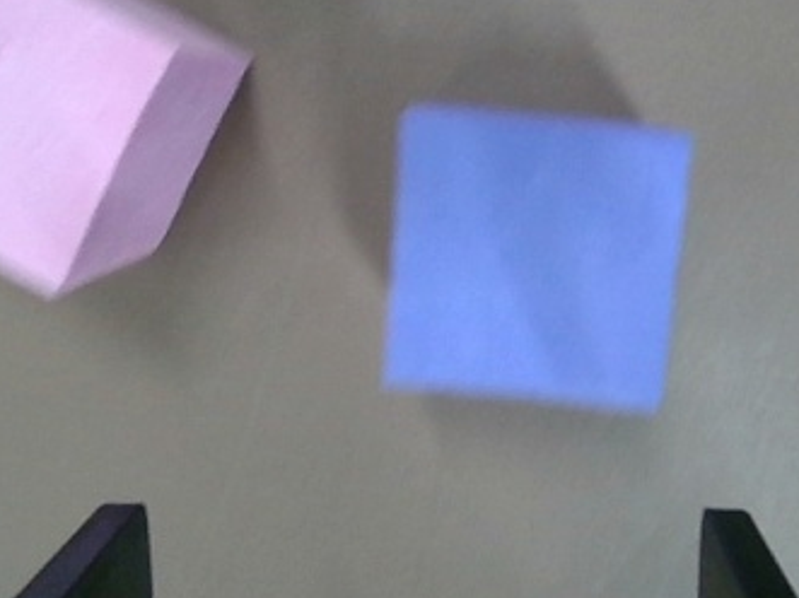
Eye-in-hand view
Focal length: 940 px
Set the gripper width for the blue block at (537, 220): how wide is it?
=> roughly 5.8cm
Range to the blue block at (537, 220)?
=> I'd say 19.0cm.
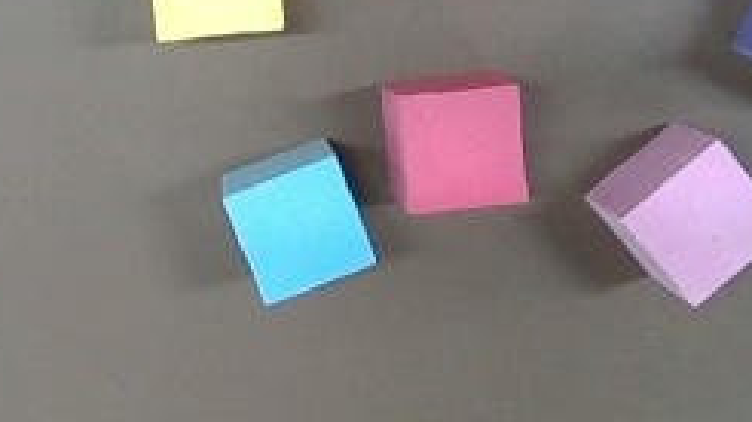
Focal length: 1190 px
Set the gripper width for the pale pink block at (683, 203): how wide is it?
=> roughly 6.8cm
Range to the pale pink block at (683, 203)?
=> I'd say 58.5cm.
